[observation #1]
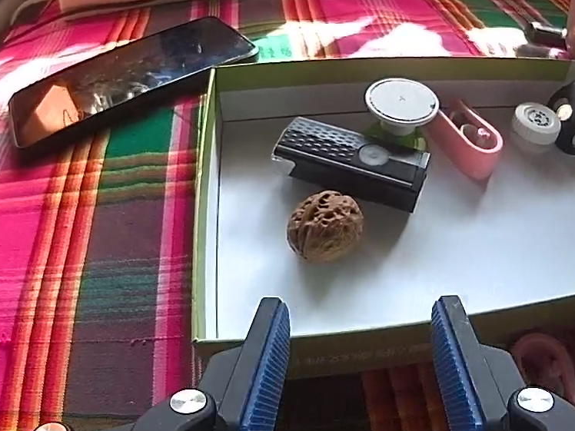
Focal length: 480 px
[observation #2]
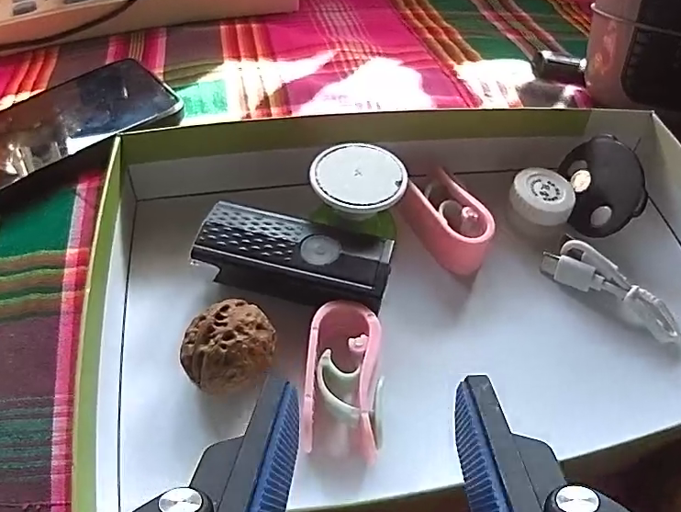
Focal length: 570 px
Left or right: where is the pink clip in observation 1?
right
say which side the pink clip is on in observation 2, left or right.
right
